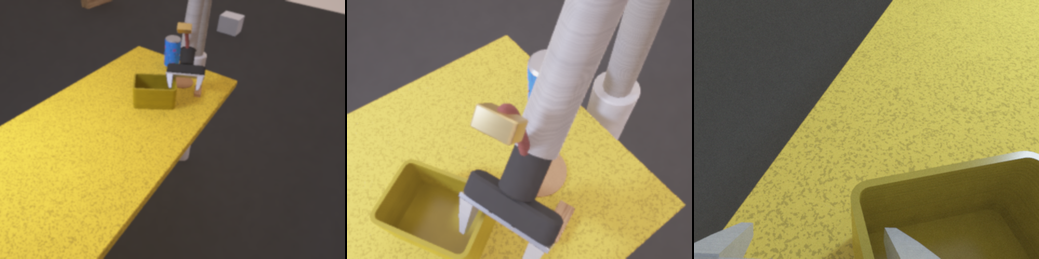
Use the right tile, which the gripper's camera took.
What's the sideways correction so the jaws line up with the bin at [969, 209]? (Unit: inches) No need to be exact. 5 inches to the right
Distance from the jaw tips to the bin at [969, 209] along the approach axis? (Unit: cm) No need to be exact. 7 centimeters
